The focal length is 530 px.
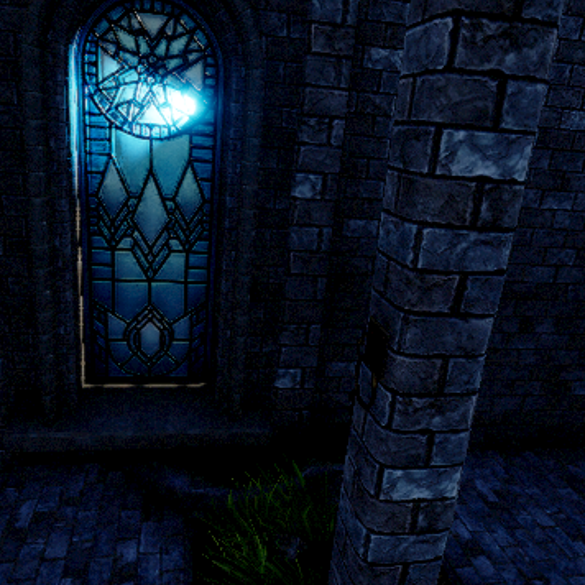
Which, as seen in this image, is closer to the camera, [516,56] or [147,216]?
[516,56]

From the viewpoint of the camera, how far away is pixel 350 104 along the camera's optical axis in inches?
187

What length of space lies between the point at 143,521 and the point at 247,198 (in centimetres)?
301

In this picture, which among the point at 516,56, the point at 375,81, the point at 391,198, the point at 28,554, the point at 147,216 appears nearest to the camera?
the point at 516,56

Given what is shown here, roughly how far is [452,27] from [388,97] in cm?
289

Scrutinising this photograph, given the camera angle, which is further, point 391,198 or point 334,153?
point 334,153

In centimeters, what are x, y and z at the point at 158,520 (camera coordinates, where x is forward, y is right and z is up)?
(464, -121, -204)

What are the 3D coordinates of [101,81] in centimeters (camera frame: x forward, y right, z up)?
(462, -170, 186)

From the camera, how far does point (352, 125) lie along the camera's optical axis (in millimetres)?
4809

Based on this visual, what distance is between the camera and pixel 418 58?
7.31 ft

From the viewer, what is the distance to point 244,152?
14.8 feet

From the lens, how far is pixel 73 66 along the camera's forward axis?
14.9 feet

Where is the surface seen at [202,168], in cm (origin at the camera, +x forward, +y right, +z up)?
(503, -86, 119)

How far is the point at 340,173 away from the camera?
4.92 meters

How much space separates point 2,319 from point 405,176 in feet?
13.1

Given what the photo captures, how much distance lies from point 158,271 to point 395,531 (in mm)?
3477

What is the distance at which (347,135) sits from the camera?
4.83 m

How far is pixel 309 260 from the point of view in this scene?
5047mm

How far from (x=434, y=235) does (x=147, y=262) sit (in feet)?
11.8

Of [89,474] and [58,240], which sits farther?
[89,474]

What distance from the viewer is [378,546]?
2704mm

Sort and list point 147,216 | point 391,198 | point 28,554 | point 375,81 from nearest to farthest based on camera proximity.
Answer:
point 391,198 < point 28,554 < point 375,81 < point 147,216

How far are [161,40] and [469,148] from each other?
351 centimetres
